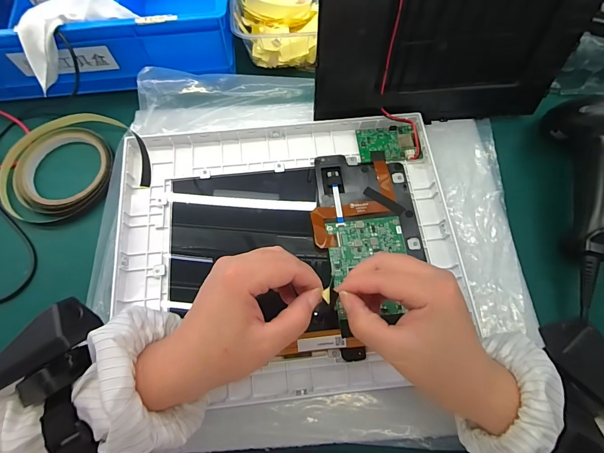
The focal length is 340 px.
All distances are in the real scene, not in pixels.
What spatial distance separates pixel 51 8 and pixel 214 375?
355mm

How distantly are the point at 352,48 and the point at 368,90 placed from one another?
0.149 ft

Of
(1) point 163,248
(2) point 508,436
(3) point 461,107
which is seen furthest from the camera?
(3) point 461,107

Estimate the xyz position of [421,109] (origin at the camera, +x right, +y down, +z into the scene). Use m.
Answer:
(0.125, -0.123, 0.358)

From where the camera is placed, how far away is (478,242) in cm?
32.7

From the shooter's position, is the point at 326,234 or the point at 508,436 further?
the point at 326,234

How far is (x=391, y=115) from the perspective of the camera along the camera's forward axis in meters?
0.351

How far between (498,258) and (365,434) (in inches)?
7.73

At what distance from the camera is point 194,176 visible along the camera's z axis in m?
0.342

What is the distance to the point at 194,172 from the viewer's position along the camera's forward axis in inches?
13.57

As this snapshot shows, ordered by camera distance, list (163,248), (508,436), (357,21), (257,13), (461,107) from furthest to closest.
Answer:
(257,13)
(461,107)
(163,248)
(357,21)
(508,436)

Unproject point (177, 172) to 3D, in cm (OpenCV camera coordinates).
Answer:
(-12.6, -5.5, 34.4)

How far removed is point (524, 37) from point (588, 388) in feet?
0.949

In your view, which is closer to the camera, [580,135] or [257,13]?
[580,135]

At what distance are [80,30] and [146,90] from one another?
73 millimetres

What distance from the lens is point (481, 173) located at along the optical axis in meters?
0.353

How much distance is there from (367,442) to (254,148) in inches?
11.23

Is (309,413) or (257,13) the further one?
(257,13)

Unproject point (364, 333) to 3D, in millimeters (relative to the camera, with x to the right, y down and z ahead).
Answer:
(38, 65, 208)

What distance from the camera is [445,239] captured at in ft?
1.062

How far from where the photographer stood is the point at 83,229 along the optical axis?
1.091ft

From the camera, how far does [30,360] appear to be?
200 millimetres

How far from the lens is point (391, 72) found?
0.320 meters
